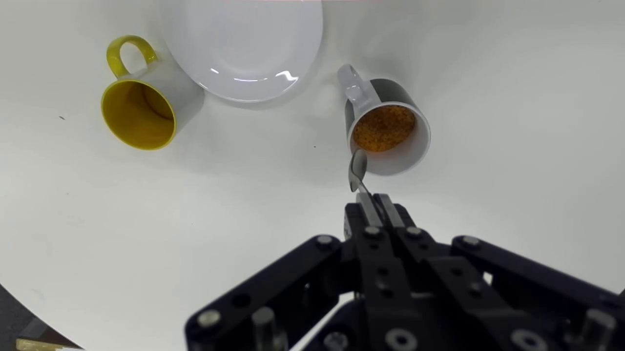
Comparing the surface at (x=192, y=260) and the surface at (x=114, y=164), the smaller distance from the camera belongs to the surface at (x=114, y=164).
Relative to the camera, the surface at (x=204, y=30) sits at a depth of 40.3 cm.
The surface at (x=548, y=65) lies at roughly 40.5 cm from the camera.
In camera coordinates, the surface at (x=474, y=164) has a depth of 48.1 cm.
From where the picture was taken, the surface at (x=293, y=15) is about 38.7 cm away.
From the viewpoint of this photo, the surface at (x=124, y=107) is 39.9 cm away.
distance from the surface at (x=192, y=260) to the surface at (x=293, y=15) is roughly 45.2 cm
